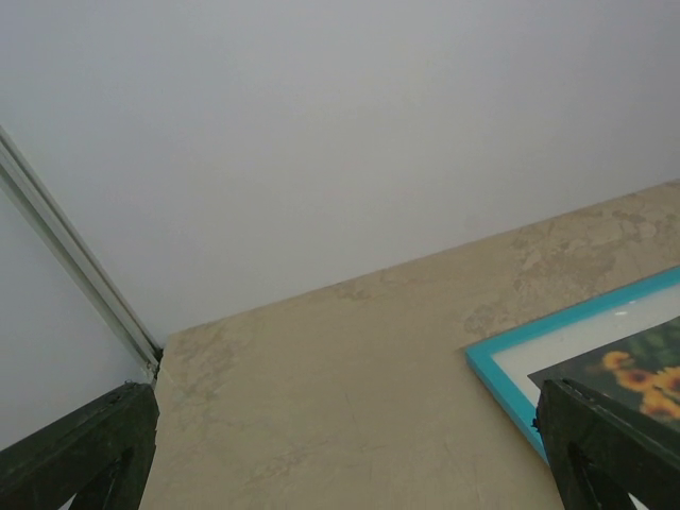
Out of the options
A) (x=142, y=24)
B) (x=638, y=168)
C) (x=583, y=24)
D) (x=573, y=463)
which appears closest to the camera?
(x=573, y=463)

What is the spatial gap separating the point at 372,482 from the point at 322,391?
5.28 inches

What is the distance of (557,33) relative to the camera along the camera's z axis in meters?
0.525

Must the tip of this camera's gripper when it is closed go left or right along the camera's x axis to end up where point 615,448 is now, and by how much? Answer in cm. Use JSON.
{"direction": "right", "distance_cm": 4.4}

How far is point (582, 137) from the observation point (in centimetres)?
62.2

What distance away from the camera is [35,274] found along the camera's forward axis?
1.605ft

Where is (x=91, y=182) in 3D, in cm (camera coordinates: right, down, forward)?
(-31.9, -9.5, 52.5)

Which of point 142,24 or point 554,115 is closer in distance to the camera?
point 142,24

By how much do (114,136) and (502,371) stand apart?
0.535 m

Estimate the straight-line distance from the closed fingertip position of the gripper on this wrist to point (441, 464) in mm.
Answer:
382

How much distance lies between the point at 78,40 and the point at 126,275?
315 mm

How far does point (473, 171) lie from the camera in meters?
0.620

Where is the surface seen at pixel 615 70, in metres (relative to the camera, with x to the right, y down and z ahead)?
(0.380, -0.258, 0.570)

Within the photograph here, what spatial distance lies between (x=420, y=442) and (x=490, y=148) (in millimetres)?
413

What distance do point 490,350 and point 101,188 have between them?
53.1 cm

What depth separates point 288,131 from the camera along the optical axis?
53.5cm

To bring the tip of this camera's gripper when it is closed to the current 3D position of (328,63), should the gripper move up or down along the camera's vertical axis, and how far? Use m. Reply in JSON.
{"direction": "up", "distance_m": 0.266}

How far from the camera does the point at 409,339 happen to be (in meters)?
0.561

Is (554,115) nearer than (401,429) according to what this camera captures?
No

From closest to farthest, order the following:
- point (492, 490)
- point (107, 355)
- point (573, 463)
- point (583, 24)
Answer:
point (573, 463) → point (492, 490) → point (583, 24) → point (107, 355)

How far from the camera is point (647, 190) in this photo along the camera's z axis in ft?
2.278

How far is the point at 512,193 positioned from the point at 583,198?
13.8 centimetres

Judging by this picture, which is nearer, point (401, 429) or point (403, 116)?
point (401, 429)

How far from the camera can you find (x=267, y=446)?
1.579 feet

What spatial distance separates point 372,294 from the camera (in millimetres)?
651

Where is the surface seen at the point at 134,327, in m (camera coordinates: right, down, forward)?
(-0.324, 0.112, 0.646)

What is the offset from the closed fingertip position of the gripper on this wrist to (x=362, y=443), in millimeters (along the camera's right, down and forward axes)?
(22, 173, 362)
